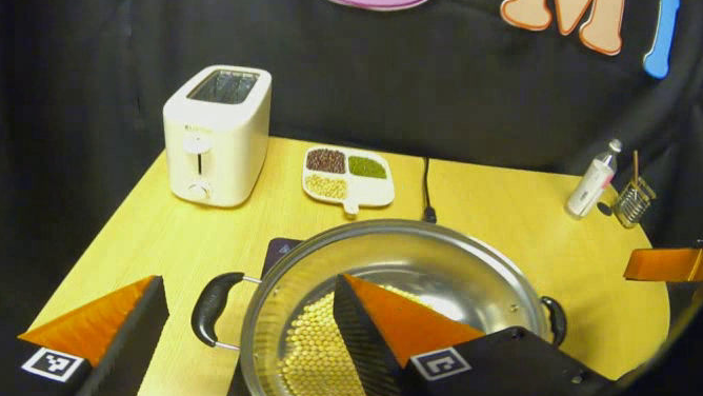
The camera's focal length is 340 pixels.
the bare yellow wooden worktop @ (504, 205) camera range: 60.4 centimeters.
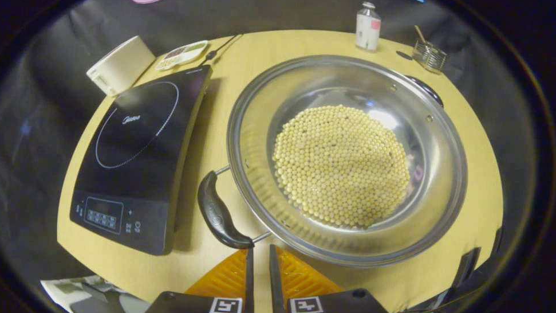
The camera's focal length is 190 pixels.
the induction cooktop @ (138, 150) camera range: 21.5 centimeters.
